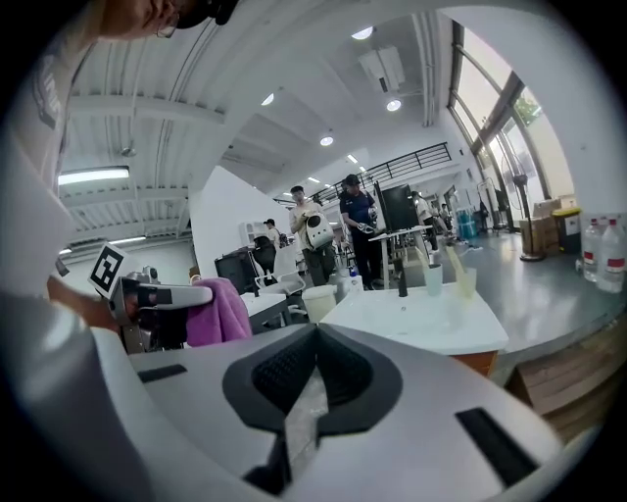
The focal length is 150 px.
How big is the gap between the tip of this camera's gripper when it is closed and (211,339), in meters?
0.150

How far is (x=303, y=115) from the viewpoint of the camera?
447.6 cm

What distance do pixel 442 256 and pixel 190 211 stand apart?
520.4 centimetres

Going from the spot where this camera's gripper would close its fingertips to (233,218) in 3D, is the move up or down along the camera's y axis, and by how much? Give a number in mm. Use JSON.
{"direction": "up", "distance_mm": 934}

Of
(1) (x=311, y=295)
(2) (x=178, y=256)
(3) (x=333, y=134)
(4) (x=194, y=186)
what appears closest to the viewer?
(1) (x=311, y=295)

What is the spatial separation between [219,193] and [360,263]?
3759 mm

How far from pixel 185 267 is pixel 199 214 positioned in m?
3.281

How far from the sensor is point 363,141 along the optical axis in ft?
17.697

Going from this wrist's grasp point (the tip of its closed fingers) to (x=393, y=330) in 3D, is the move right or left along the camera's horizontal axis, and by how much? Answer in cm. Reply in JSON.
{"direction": "right", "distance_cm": 25.2}

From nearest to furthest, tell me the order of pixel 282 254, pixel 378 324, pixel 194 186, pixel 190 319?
pixel 190 319
pixel 378 324
pixel 282 254
pixel 194 186

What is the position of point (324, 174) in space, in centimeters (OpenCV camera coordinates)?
(42.3, -395.4, 703.6)

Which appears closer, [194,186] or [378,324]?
[378,324]

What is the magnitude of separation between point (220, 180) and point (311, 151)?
483.2cm

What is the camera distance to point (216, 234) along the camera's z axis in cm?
298.1

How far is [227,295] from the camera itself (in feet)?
0.663

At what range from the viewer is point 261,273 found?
2.576m

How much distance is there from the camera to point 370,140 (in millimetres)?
5258

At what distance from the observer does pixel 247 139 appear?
4.914 m

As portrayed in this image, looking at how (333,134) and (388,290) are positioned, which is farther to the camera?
(333,134)

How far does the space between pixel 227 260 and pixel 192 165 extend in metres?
1.714

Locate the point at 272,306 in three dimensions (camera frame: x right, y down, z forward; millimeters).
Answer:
(-320, 404, 1025)

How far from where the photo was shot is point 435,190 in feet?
15.619

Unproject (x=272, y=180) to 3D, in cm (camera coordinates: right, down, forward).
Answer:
(-244.3, -395.2, 764.2)

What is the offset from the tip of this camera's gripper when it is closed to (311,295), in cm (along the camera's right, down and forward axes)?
(-4.1, 33.7, 116.4)

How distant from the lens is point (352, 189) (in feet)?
5.911

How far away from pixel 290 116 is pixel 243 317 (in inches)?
268.43
